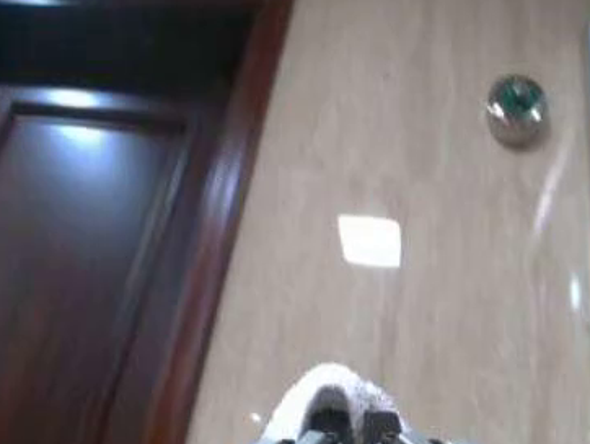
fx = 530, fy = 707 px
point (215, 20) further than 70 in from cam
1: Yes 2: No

2

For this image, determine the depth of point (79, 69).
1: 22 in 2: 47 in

2

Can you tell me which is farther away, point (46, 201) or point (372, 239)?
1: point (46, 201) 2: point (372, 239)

1

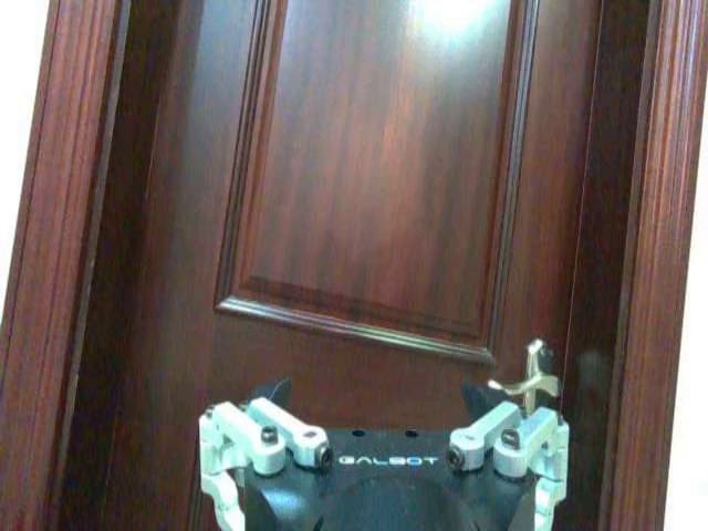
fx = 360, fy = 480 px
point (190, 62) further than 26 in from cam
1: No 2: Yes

1

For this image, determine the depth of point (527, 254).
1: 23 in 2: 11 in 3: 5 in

1

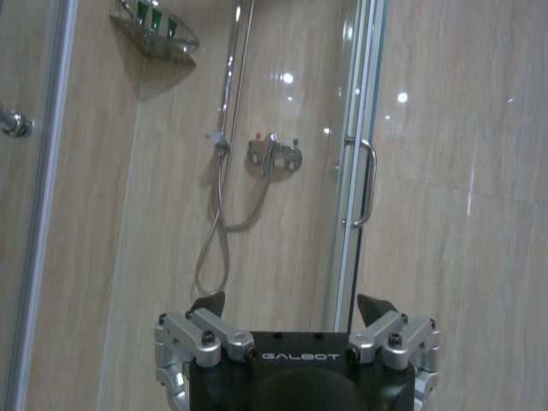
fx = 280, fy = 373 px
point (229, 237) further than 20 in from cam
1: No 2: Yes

2

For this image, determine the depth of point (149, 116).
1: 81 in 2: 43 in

2

